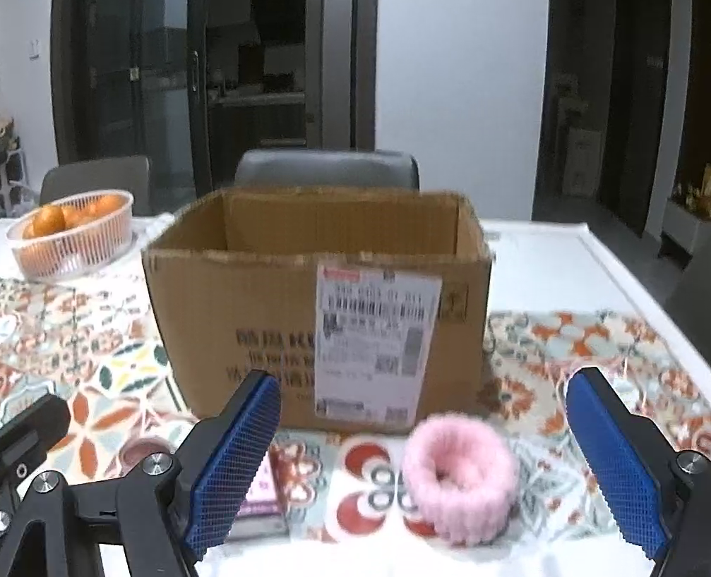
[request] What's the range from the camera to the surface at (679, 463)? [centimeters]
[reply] Approximately 6.3 centimeters
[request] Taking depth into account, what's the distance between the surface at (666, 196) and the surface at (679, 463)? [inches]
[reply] Approximately 107.2 inches
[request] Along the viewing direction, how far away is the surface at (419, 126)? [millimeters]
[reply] Approximately 1402 millimeters
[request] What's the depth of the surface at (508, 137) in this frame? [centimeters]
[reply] Approximately 136.8 centimeters
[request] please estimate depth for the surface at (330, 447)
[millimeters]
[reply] Approximately 313 millimeters
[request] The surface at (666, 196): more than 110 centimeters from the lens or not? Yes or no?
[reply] Yes
